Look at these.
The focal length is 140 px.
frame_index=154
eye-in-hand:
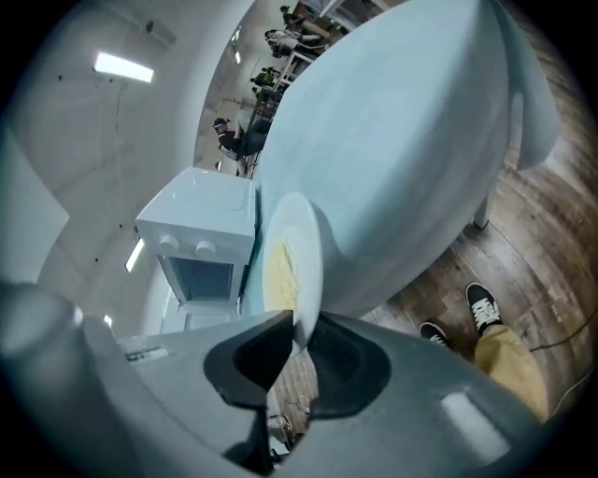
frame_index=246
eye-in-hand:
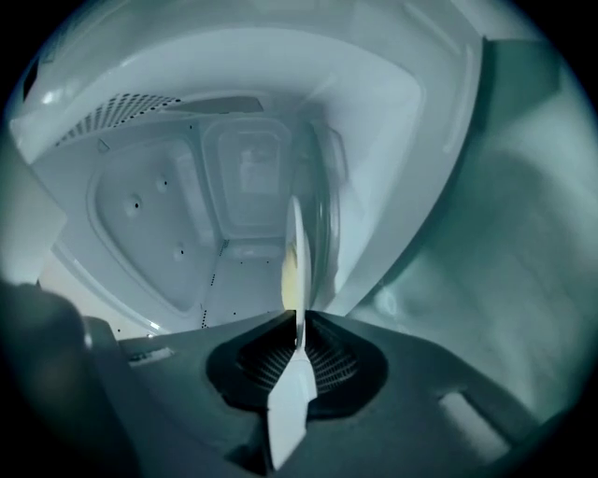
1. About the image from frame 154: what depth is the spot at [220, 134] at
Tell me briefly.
195.0 cm, roughly.
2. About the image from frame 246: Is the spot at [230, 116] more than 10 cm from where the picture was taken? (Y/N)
Y
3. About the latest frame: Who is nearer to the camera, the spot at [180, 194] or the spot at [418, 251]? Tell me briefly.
The spot at [418, 251], it seems.
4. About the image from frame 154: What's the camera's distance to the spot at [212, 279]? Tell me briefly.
56.0 cm or so.
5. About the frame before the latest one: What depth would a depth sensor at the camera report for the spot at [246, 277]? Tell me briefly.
Roughly 44.9 cm.
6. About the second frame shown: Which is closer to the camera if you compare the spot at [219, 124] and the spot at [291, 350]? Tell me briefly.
The spot at [291, 350] is nearer the lens.
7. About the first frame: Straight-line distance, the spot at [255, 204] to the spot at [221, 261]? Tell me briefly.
Around 16.2 cm.
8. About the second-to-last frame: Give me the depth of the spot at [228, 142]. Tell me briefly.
About 201.0 cm from the camera.
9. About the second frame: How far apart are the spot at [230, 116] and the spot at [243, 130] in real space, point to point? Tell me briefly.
It's about 3.0 cm.
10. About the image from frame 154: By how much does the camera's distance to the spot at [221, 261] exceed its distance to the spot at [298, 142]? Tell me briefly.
Roughly 12.1 cm.
